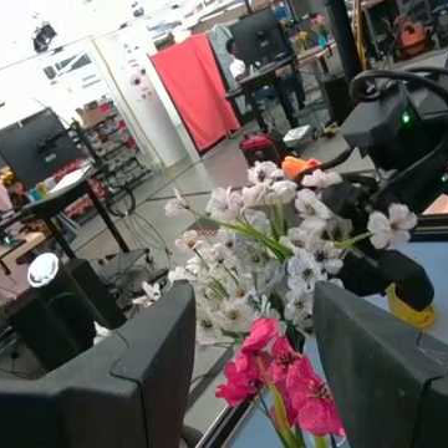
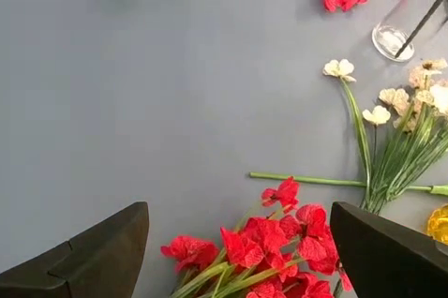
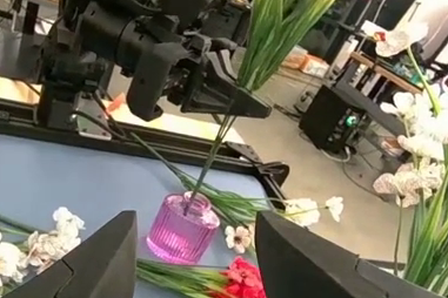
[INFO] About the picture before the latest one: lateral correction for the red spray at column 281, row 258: right 2.7 cm
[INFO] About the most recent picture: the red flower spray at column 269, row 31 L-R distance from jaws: right 7.0 cm
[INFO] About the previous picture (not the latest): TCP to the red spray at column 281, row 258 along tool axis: 5.3 cm
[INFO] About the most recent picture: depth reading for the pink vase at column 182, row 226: 42.0 cm
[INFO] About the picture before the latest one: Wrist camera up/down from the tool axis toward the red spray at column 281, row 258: down
